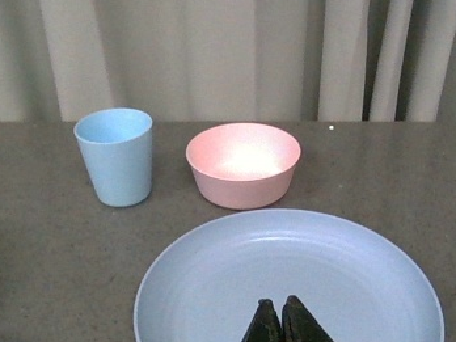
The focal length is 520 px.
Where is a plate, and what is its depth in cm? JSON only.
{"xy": [362, 287], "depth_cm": 42.3}
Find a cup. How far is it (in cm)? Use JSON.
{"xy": [121, 182], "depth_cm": 51.8}
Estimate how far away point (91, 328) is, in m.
0.405
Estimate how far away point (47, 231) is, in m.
0.509
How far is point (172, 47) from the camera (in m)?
0.685
